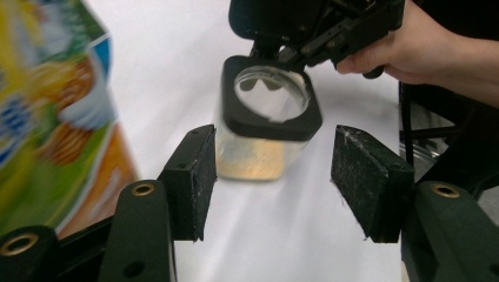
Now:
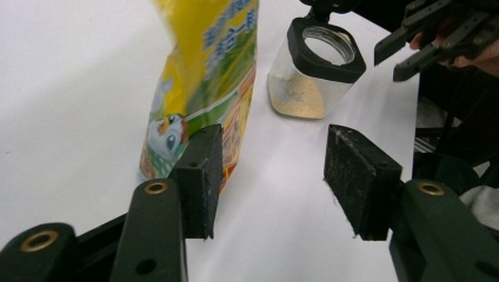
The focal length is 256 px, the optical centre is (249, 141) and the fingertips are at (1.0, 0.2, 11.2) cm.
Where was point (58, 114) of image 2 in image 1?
out of view
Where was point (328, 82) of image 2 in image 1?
[276, 140]
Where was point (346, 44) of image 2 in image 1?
[299, 87]
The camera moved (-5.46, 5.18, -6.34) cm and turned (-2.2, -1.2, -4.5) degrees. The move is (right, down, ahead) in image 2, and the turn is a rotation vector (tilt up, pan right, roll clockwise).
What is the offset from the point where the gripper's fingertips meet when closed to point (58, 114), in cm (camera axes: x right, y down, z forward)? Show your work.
In image 1: out of view, so can't triangulate
Depth by eye ≈ 22.3 cm
Right of the camera ≈ -16.8 cm
Down from the camera ≈ -2.4 cm
From the fingertips = (right, down, depth) - fingertips = (-16.8, -2.4, 22.3) - (1.0, 0.2, 11.2) = (-17.8, -2.6, 11.1) cm
Is that point where the fingertips would close? no
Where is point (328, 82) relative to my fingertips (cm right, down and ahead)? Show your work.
In image 1: (276, 140)
Lens distortion: small
Without the rotation = (276, 140) rotated by (2.2, 1.2, 4.5) degrees = (282, 132)
Parallax in y = 132 - 82 = 50 px
Pixels from centre = 132 - 141 = -9 px
Depth = (focal length * move down - pixels from centre * move ahead) / parallax = (256 * 5.18 - (-9) * (-6.34)) / 50 = (1326.08 - 57.06) / 50 = 1269.02 / 50 = 25.4 cm
Right of the camera = (x - centre x) * depth / focal length = (328 - 249) * 25.4 / 256 = 7.8 cm
Down from the camera = (y - centre y) * depth / focal length = (82 - 141) * 25.4 / 256 = -5.9 cm
From the fingertips = (right, down, depth) - fingertips = (7.8, -5.9, 25.4) - (1.0, 0.2, 11.2) = (6.8, -6.1, 14.2) cm
Is that point where the fingertips would close? no
